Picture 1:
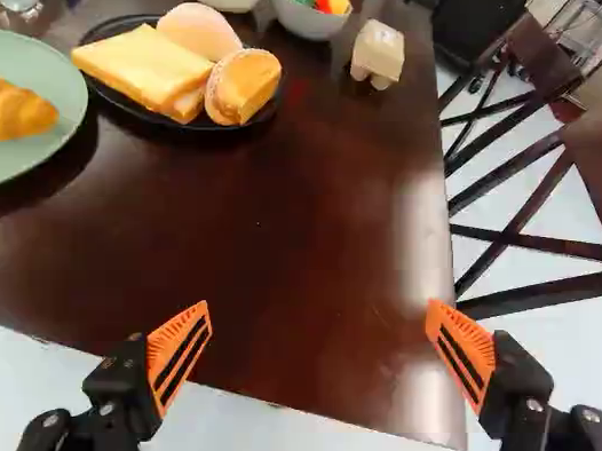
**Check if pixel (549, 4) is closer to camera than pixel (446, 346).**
nope

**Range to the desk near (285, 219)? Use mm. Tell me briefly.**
The camera is 316 mm from the desk near (285, 219).

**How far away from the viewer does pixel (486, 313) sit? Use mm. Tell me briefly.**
I'd say 484 mm.

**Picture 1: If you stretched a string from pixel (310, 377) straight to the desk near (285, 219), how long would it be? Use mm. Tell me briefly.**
roughly 165 mm

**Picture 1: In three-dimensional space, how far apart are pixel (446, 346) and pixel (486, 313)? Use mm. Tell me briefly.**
Best guess: 443 mm.

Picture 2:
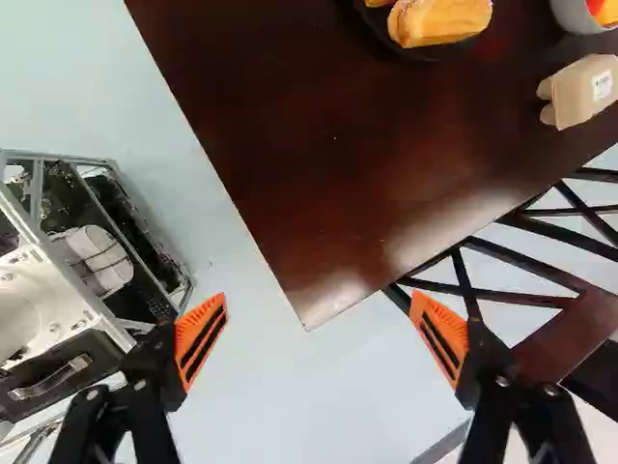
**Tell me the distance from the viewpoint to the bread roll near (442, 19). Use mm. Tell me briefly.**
Somewhere near 261 mm.

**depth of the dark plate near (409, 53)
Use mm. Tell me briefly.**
It's 298 mm away.

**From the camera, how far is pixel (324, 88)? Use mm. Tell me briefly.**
Close to 294 mm.

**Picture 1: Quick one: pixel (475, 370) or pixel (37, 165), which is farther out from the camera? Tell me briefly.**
I think pixel (37, 165).

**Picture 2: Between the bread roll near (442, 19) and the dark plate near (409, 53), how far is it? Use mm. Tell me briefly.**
About 47 mm apart.

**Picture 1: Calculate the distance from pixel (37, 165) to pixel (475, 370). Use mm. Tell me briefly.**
About 363 mm apart.

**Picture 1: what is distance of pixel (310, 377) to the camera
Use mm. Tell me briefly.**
Approximately 230 mm.

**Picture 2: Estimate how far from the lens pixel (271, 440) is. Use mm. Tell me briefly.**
Maybe 1369 mm.

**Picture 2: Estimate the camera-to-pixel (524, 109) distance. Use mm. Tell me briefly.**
Its depth is about 400 mm.

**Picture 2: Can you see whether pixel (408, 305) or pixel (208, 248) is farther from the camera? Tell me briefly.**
My answer is pixel (208, 248).

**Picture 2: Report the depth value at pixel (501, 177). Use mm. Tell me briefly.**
Depth: 421 mm.

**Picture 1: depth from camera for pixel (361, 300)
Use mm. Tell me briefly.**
About 283 mm from the camera.

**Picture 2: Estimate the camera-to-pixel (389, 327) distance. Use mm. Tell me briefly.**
It's roughly 1412 mm from the lens.

